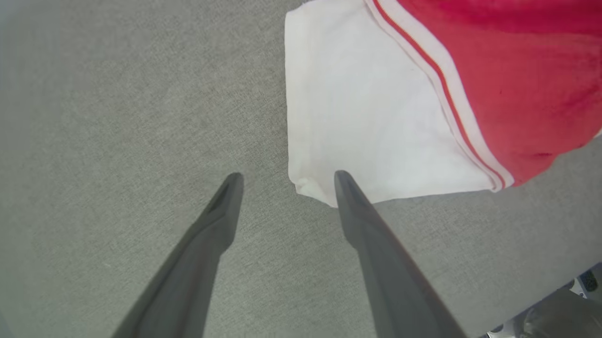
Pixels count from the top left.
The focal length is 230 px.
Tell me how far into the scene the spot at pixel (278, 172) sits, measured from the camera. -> 169 millimetres
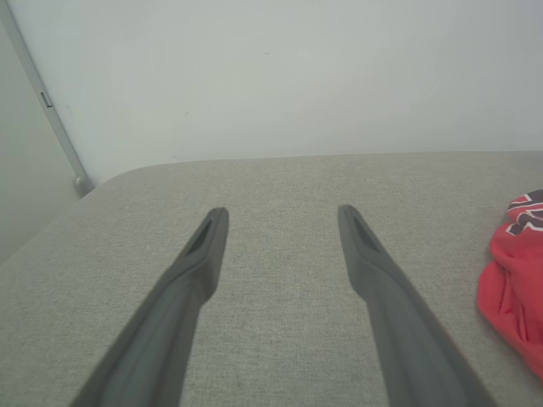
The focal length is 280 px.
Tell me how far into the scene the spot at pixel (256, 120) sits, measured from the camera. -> 668 millimetres
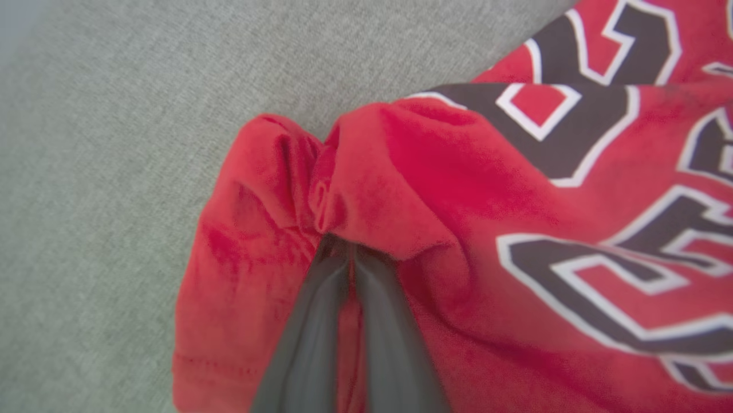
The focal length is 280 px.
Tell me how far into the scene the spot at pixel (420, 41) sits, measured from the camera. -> 94 millimetres
